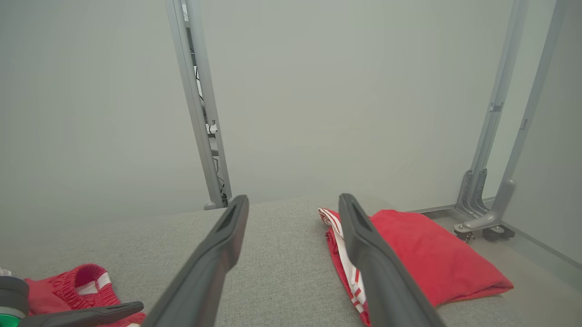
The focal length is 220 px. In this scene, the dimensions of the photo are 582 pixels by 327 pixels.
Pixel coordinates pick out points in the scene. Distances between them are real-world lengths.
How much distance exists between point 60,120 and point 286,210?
2.156 ft

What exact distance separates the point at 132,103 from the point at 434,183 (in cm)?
109.0

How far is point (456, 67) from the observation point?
75.9 centimetres

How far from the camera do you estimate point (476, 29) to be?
28.56 inches

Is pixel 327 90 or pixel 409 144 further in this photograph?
pixel 409 144

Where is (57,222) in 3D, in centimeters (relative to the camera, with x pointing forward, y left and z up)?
(65.7, 71.0, -18.4)

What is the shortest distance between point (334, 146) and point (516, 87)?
0.72 meters

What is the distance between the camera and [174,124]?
0.65 meters

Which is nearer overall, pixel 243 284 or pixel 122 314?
pixel 122 314

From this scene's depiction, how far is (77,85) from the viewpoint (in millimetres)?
562

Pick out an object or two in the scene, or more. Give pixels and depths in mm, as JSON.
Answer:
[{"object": "frame posts", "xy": [199, 115], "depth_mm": 655}]

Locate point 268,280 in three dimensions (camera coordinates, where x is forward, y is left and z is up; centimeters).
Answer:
(26.0, 2.4, -13.8)

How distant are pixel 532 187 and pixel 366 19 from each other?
0.76 metres

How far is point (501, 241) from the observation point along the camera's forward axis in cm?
79.5

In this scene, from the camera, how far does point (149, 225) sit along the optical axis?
0.40 m

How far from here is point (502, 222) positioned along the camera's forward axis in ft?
2.62

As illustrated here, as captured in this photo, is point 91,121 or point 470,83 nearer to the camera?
point 91,121

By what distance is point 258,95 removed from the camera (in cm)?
67.0
